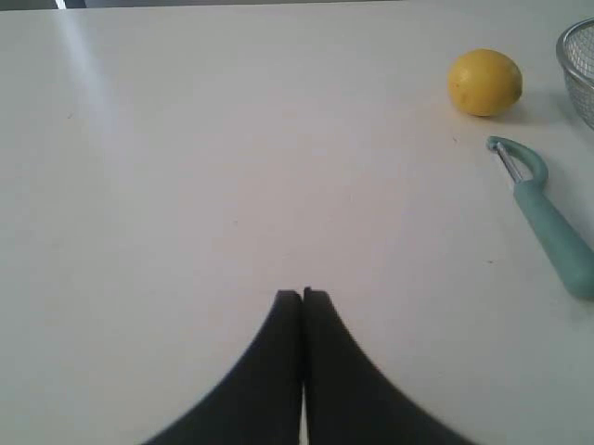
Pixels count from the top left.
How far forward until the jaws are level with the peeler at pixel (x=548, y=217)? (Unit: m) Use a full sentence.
The fingertips would draw level with the peeler at pixel (x=548, y=217) after a forward move of 0.180 metres.
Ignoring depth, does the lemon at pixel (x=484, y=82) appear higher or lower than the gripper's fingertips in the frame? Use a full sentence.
The lemon at pixel (x=484, y=82) is higher in the frame.
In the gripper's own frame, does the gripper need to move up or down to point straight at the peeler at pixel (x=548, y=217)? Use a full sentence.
To aim directly at the peeler at pixel (x=548, y=217), the end effector must shift, in its own frame, down.
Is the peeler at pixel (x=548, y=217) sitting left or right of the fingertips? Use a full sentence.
In this image, the peeler at pixel (x=548, y=217) sits on the gripper's right.
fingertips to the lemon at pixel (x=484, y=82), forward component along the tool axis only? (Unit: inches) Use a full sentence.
The forward distance from the fingertips along the tool axis to the lemon at pixel (x=484, y=82) is 11.9 inches.
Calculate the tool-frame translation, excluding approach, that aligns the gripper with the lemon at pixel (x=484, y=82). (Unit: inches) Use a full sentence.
The sideways and vertical offset from the gripper's axis to the lemon at pixel (x=484, y=82) is 6.2 inches right and 1.2 inches up.
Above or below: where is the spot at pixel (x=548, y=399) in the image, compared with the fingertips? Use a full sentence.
In the image, the spot at pixel (x=548, y=399) is below the fingertips.
